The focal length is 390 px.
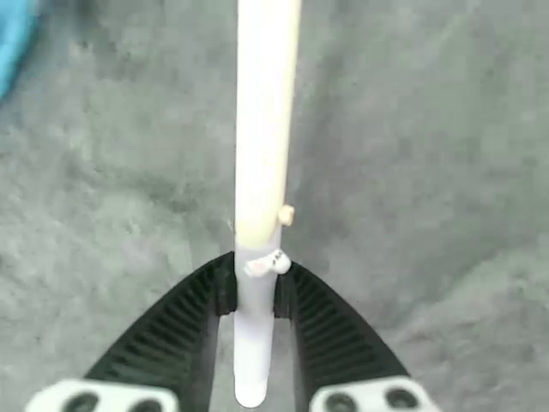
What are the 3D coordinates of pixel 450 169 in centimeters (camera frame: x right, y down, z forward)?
(5.7, -1.3, 13.2)

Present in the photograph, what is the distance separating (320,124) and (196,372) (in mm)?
83

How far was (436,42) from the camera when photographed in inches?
4.67

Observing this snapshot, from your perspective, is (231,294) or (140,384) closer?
(140,384)

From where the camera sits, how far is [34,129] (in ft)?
0.424

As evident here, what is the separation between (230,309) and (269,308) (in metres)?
0.013

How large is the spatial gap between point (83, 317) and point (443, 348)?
5.62 inches

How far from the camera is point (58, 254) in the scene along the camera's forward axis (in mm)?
144

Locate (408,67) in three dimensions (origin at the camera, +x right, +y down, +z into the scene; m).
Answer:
(0.040, -0.043, 0.121)

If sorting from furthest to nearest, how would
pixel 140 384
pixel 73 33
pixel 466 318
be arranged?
pixel 466 318 → pixel 73 33 → pixel 140 384

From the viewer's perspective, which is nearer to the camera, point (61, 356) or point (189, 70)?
point (189, 70)

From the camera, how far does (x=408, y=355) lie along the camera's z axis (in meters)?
0.156

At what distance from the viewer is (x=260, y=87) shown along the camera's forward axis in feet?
0.292

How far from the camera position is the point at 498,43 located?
11.9 cm

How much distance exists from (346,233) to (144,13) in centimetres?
9.7

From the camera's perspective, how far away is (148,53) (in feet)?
0.397

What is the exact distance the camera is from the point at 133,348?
88 millimetres
